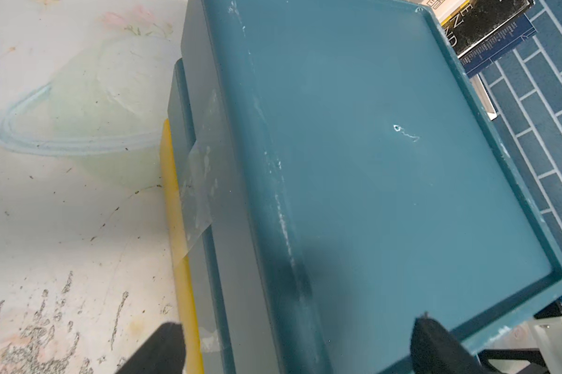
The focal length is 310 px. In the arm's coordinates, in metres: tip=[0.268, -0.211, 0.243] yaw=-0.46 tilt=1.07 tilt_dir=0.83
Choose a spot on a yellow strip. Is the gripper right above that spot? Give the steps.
Yellow strip: at (181, 285)
Spot straight below the gripper: (285, 324)
Offset right in the image: about -0.007 m
Offset up in the image: about 0.035 m
Image right, in the arm's axes = (cos(yaw), sin(yaw)) = (cos(-0.46), sin(-0.46)) = (0.896, -0.444)
Image up, in the arm's axes = (-sin(yaw), cos(yaw)) = (0.444, 0.896)
Move = offset right * image right + offset up * image up = -0.007 * (0.896, -0.444) + 0.035 * (0.444, 0.896) = (0.009, 0.034) m
Goal = tip + move = (0.268, -0.211) + (0.009, 0.034) = (0.277, -0.177) m
Distance to move = sqrt(0.009^2 + 0.034^2) = 0.035 m
Lined up (within 0.02 m)? 0.035 >= 0.02, so no
